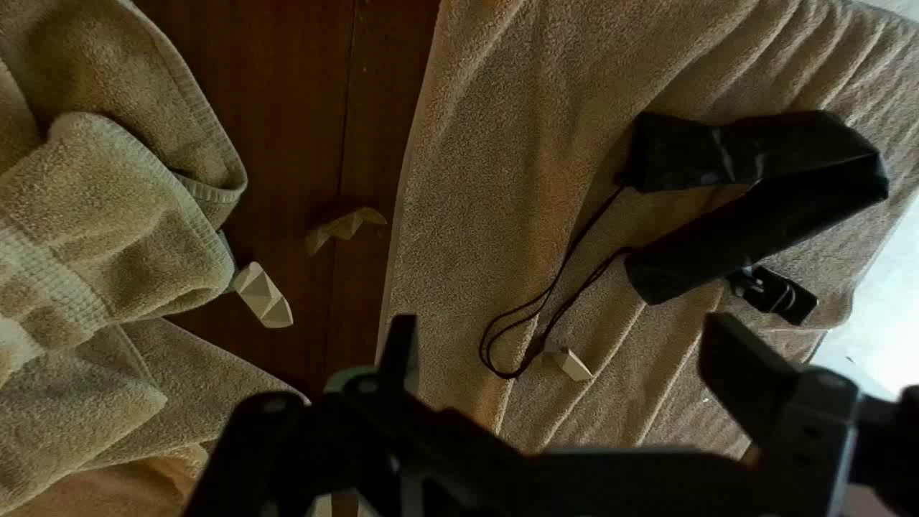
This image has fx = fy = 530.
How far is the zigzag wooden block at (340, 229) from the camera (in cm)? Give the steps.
Physical size ≈ 7.2 cm
Opposite edges: (305, 244), (380, 213)
Size in the image = sqrt((380 - 305)^2 + (244 - 213)^2) = 81 px
Distance = focal length * physical size / size in the image = 530 * 7.2 / 81 = 47.1 cm
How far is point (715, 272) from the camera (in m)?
0.554
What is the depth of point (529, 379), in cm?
65.8
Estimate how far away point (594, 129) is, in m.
0.482
